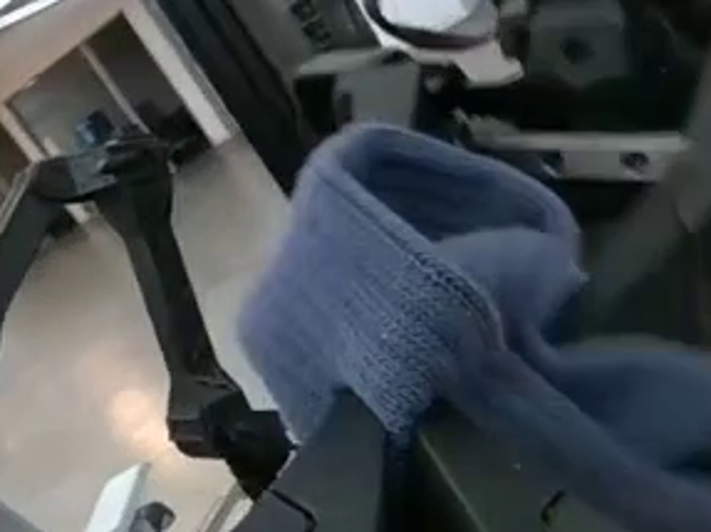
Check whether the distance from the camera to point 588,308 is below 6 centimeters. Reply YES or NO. NO
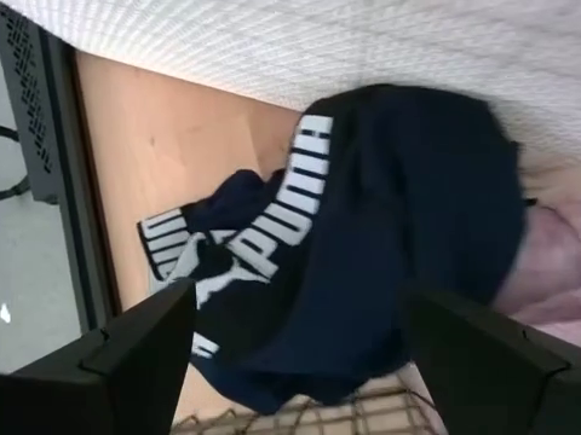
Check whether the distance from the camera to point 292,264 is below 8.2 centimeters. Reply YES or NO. NO
